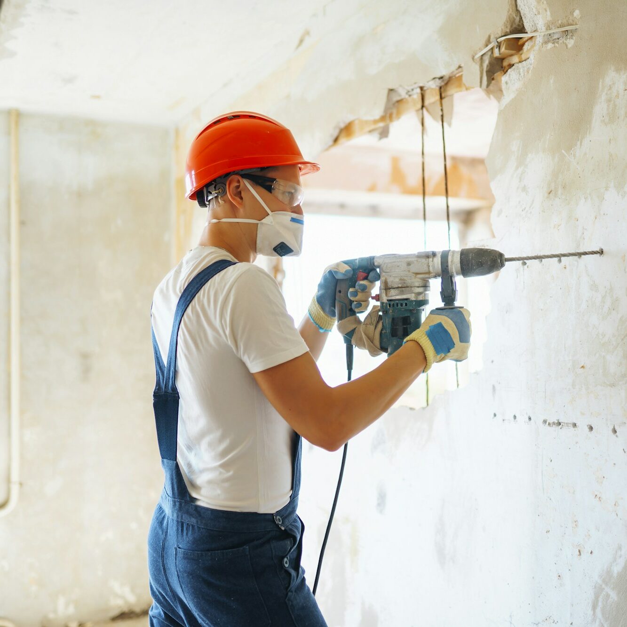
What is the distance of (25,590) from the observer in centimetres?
305

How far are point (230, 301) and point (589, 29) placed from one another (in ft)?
2.86

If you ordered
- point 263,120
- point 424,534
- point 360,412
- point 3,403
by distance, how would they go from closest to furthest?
point 360,412, point 263,120, point 424,534, point 3,403

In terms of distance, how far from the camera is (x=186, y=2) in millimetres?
2064

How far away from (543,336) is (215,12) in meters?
1.55

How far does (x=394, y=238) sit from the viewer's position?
413cm

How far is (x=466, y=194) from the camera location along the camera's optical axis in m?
4.12

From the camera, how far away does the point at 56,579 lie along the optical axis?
310cm

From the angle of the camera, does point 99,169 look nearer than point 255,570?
No

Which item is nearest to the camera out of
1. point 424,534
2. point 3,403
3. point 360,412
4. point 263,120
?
point 360,412

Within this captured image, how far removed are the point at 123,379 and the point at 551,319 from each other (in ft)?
8.02

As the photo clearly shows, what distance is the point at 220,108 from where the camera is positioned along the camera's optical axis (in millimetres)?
2947

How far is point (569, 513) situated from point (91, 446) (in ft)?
8.26

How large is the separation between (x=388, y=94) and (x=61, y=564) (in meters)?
2.65

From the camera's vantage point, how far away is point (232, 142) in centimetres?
129

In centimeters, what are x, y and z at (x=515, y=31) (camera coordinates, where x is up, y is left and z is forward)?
(62, -45, 142)

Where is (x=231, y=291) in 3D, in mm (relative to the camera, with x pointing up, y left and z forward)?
(37, 138, 1079)

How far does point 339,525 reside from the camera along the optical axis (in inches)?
85.0

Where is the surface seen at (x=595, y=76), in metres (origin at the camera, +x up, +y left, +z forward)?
(0.45, -0.54, 1.23)

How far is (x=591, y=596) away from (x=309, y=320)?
84 cm

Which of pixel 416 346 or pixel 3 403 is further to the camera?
pixel 3 403

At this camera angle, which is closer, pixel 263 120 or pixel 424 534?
pixel 263 120

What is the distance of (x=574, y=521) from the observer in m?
1.27
